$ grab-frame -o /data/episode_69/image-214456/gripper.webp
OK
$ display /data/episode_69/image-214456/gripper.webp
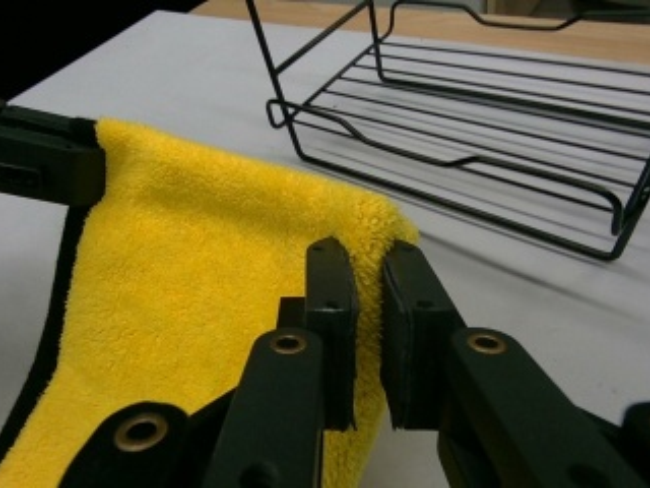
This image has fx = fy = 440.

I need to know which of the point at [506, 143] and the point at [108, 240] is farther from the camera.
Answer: point at [506, 143]
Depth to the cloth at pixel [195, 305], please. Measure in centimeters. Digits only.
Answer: 15.0
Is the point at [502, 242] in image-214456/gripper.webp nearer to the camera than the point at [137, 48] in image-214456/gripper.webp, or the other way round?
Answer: point at [502, 242] in image-214456/gripper.webp
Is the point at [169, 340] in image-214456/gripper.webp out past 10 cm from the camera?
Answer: Yes.
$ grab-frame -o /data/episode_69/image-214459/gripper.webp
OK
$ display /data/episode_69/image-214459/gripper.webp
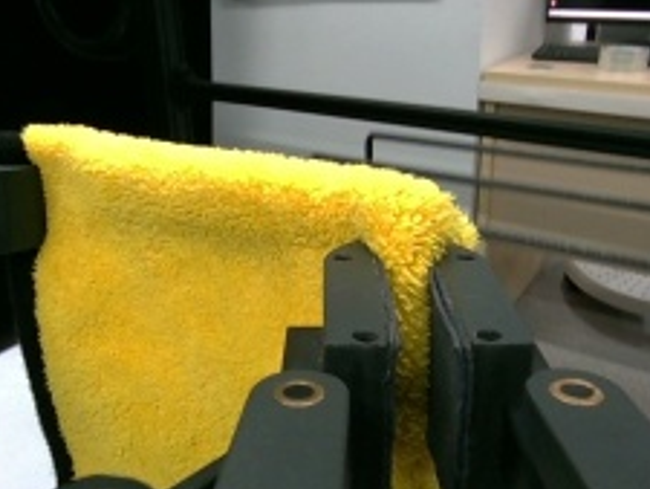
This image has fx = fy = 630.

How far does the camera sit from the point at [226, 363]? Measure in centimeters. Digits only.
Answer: 15.0
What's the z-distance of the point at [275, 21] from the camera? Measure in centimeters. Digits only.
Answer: 167.9
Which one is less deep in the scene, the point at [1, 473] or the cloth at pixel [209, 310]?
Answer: cloth at pixel [209, 310]
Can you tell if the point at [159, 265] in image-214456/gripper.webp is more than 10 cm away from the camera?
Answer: Yes.
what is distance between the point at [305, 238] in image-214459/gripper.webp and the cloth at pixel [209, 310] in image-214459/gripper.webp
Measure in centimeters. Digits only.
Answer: 3.8
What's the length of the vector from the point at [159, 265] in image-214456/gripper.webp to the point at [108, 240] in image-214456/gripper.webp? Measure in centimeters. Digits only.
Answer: 2.3
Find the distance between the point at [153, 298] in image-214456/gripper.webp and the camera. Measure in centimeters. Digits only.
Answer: 15.7
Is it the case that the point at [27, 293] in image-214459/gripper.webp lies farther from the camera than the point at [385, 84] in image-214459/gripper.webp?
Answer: No.
